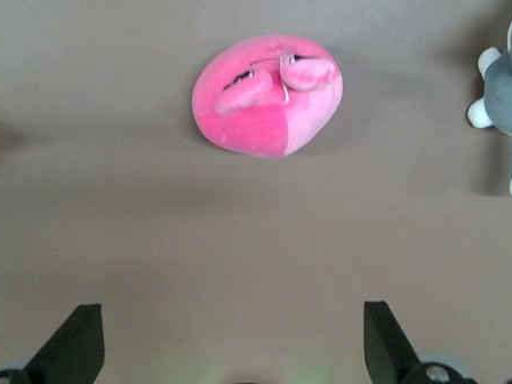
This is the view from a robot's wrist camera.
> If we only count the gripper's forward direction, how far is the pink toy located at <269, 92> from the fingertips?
Still 31.0 centimeters.
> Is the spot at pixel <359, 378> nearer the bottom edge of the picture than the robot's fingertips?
Yes.
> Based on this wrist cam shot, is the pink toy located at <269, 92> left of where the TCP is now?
No.
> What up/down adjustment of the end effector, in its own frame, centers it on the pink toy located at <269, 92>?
It's 8.3 centimeters up in the gripper's frame.
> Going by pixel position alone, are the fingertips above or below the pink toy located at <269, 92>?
In the image, the fingertips are below the pink toy located at <269, 92>.
